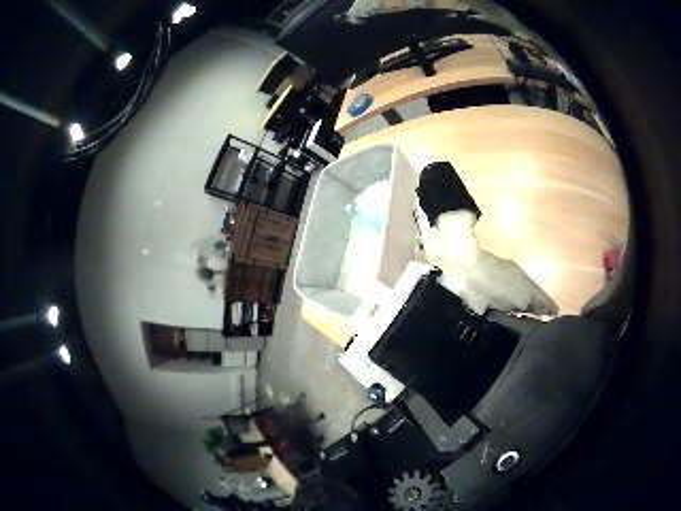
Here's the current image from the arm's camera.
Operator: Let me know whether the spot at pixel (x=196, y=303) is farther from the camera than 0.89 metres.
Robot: yes
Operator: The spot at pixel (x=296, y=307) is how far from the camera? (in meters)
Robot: 2.01 metres
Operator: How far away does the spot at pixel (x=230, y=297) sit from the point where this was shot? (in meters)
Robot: 1.94 metres
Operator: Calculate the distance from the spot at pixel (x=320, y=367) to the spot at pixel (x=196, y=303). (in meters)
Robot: 1.92 metres
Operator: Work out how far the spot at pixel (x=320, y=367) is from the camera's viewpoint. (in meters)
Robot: 1.48 metres
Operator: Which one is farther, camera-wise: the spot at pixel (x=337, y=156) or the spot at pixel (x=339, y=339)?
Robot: the spot at pixel (x=337, y=156)
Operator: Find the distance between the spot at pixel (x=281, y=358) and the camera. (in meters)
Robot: 2.07 metres
